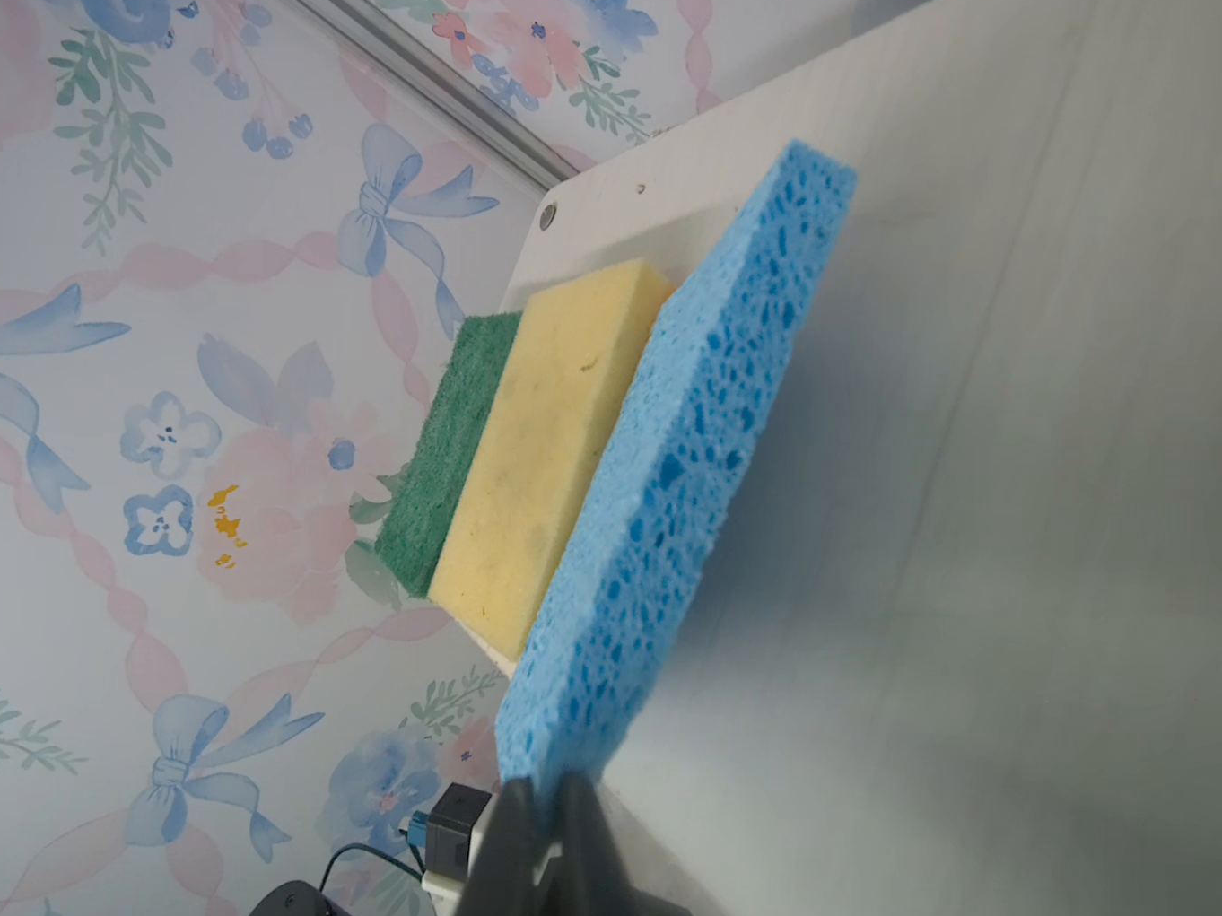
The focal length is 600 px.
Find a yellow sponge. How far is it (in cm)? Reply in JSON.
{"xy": [588, 319], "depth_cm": 19.2}
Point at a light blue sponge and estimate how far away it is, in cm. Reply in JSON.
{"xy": [702, 394], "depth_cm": 9.9}
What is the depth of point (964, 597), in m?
0.098
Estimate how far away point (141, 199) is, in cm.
51.5
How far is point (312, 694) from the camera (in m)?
0.630
